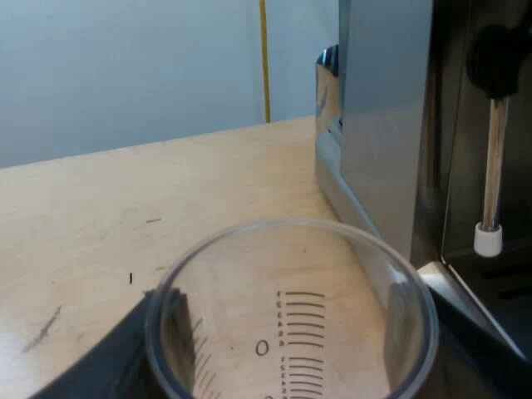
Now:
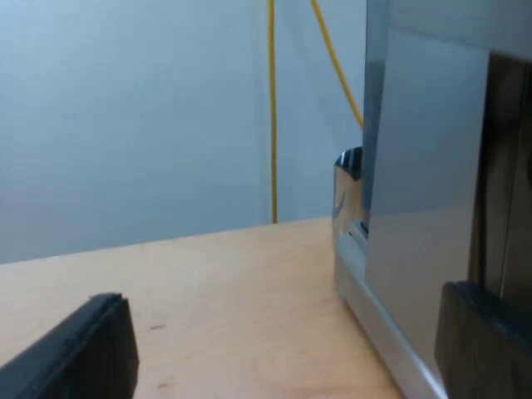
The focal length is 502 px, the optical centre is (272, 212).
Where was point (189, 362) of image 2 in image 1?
[183, 250]
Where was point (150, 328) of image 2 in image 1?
[146, 222]
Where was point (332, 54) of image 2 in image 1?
out of view
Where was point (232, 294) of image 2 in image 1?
[221, 191]
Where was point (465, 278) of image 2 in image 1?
[419, 164]
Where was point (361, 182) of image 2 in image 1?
[339, 80]
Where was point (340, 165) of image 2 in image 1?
[322, 62]
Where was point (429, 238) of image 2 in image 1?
[392, 130]
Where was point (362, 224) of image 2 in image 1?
[340, 120]
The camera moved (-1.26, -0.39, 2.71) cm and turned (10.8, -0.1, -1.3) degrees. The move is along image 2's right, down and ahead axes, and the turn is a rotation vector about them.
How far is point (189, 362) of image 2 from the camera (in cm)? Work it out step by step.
In image 1: (183, 250)
Lens distortion: small
Without the rotation = (183, 250) rotated by (-10.8, 0.1, 1.3) degrees = (179, 346)
Shift in y = 346 - 362 = -16 px
Pixels from centre = 346 - 212 = 134 px
Depth = (focal length * move down - pixels from centre * move ahead) / shift = (502 * (-0.39) - 134 * 2.71) / (-16) = (-195.78 - 363.14) / (-16) = -558.92 / (-16) = 34.9 cm
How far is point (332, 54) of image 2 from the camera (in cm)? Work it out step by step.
In image 1: out of view, so can't triangulate
Estimated depth: about 91.9 cm
